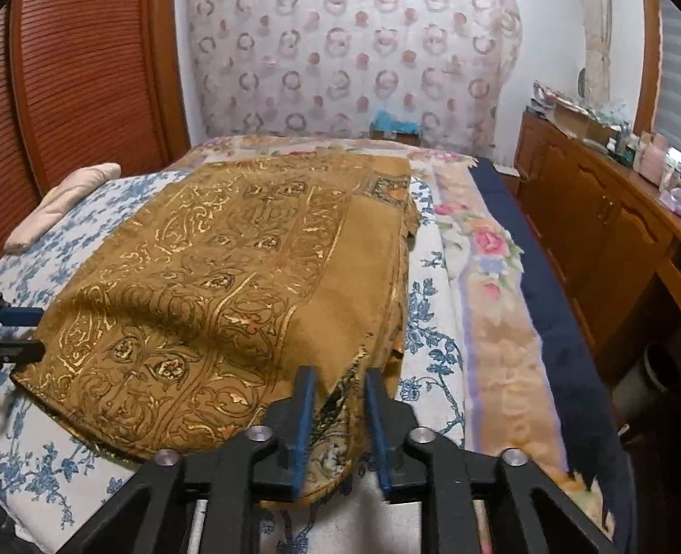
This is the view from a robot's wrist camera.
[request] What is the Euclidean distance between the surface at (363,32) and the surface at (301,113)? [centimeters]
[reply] 73.4 cm
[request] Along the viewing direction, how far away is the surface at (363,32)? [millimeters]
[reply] 1534 mm
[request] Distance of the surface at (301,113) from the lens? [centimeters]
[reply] 195.8 cm
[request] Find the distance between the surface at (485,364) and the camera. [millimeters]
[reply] 475 mm
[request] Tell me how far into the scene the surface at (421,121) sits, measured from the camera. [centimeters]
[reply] 185.6 cm
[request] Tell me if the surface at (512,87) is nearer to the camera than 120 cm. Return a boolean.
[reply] false
